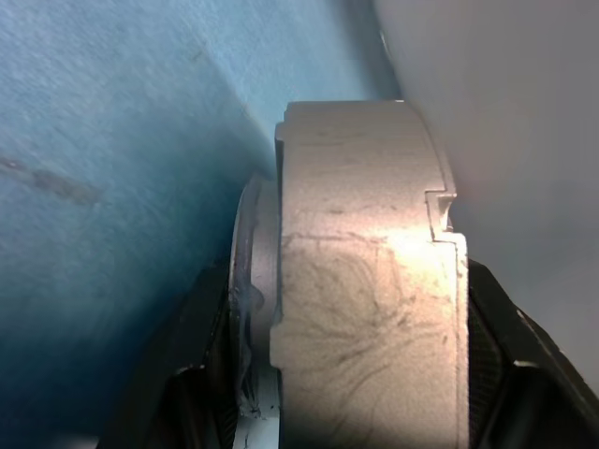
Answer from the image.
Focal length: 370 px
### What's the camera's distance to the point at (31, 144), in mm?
67

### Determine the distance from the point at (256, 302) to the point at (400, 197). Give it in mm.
33

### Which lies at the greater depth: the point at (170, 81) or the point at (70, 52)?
point at (170, 81)

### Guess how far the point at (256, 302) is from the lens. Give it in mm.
71

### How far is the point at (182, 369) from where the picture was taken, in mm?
61

